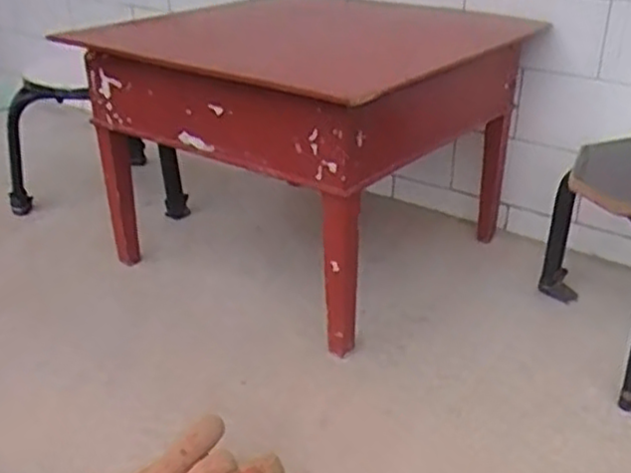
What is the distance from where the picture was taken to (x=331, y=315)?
1.135 meters

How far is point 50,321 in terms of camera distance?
1.395 metres

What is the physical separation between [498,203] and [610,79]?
307 mm

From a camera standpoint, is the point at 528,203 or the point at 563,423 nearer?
the point at 563,423

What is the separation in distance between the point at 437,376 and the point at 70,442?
529 mm

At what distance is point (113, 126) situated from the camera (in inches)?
52.99

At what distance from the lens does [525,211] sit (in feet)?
5.106

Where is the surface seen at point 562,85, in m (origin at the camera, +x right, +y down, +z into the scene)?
(0.476, -0.291, 1.439)

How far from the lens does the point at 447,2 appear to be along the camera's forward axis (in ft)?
4.962

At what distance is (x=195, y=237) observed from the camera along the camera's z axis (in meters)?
1.569

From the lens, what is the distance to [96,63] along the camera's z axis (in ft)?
4.258

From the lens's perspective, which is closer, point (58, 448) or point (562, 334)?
point (58, 448)

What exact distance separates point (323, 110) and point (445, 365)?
17.12 inches

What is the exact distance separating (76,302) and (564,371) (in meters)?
0.875

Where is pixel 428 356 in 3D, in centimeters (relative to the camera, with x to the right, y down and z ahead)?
(17.8, 18.9, 117.8)

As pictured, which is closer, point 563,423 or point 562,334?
point 563,423

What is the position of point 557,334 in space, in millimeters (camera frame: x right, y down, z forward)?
(404, 163, 1244)

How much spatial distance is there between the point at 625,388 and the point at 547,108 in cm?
62.7

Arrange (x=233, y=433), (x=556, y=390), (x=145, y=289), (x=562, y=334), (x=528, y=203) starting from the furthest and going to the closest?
(x=528, y=203), (x=145, y=289), (x=562, y=334), (x=556, y=390), (x=233, y=433)

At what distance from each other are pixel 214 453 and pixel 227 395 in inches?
8.35

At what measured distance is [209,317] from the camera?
1295 mm

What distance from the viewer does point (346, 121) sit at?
1.042 metres

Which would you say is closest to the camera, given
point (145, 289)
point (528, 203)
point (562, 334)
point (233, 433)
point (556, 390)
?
point (233, 433)
